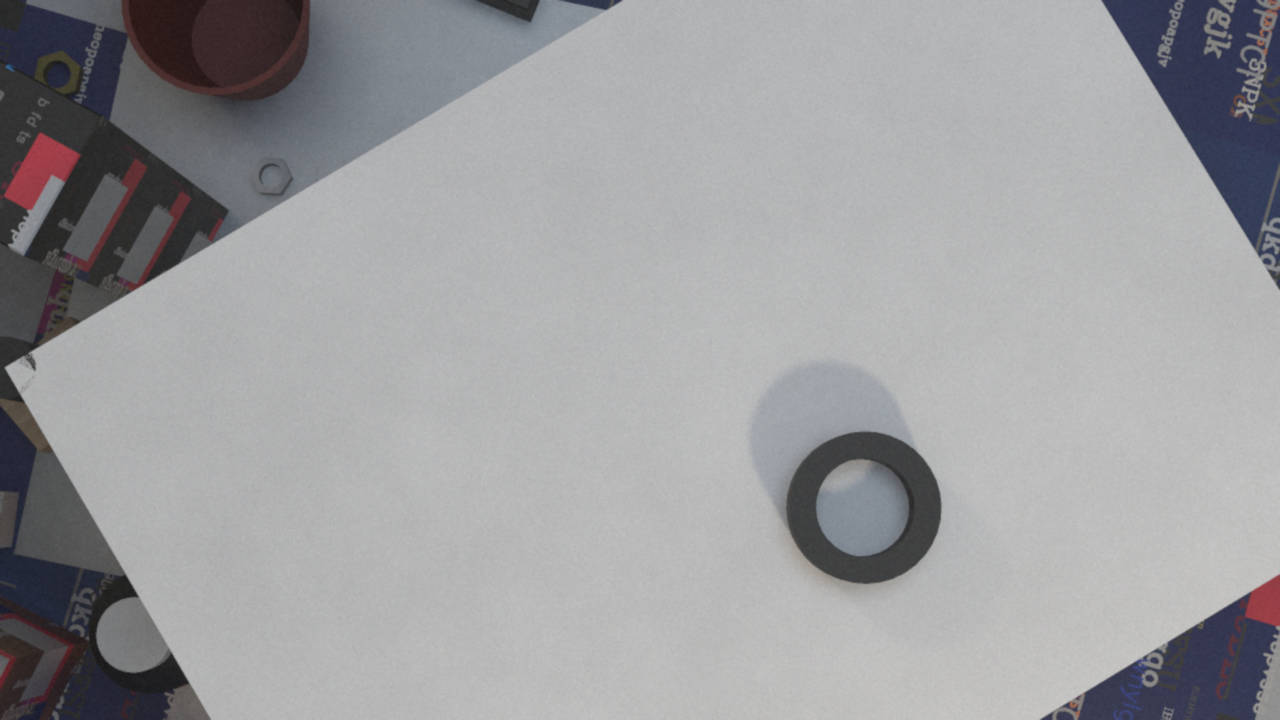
[request] Depth reading at the nut at (56, 60) in m? Roughly is fine.
[reply] approx. 1.23 m
[request] What is the distance between the nut at (56, 60) and the spot at (98, 661), measured point to point in m? Roughly is fine.
[reply] approx. 0.28 m
[request] Looking at this photo, would you say the spot at (153, 277) is nearer to the camera than the spot at (414, 534)?
[reply] nope
[request] How far from the camera would you say the spot at (104, 552) is in m? Roughly is fine.
[reply] approx. 1.22 m
[request] Note to self: check how much farther the spot at (98, 661) is from the camera than the spot at (402, 334). Measure in m. Roughly is fine.
[reply] approx. 0.22 m
[request] distance from camera to the spot at (306, 651) in m? Roughly is fine.
[reply] approx. 0.90 m
